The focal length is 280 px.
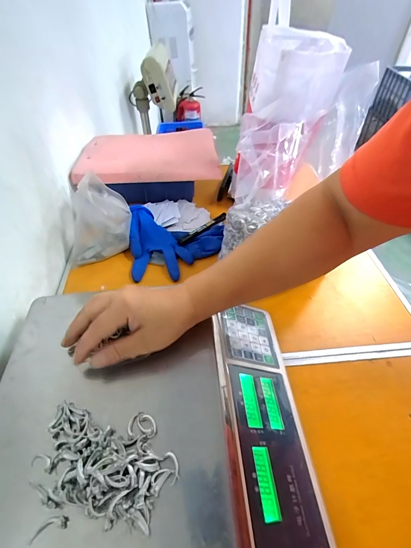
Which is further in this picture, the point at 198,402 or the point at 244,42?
the point at 244,42

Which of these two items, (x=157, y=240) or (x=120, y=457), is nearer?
(x=120, y=457)

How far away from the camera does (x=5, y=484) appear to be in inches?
8.98

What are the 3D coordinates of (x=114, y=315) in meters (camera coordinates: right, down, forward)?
(-0.087, 0.040, 0.270)

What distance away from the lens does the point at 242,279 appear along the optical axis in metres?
0.291

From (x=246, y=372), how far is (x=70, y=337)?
0.647ft

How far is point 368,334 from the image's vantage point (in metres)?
0.434

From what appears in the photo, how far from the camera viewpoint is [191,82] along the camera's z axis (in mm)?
1778

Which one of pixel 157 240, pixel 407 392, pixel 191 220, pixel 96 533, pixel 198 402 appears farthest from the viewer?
pixel 191 220

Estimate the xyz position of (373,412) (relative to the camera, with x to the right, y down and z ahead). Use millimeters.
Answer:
(217, 180, 364)

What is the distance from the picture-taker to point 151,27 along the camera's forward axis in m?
1.220

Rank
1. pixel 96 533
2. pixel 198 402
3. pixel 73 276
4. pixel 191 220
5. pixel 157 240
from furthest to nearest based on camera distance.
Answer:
pixel 191 220, pixel 157 240, pixel 73 276, pixel 198 402, pixel 96 533

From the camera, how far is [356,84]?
0.380m

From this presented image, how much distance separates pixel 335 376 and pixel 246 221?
0.255 m

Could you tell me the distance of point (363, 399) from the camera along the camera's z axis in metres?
0.375

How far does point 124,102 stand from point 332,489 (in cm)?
127.8

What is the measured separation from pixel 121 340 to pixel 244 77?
7.544 feet

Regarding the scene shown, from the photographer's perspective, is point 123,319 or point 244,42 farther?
point 244,42

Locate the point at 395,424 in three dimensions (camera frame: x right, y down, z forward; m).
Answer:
(0.240, 0.190, 0.356)

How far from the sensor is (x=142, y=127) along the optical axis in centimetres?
126.2

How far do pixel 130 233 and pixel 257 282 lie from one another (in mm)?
333

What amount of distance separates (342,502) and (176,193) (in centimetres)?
59.6

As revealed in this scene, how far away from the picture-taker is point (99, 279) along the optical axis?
1.733 ft
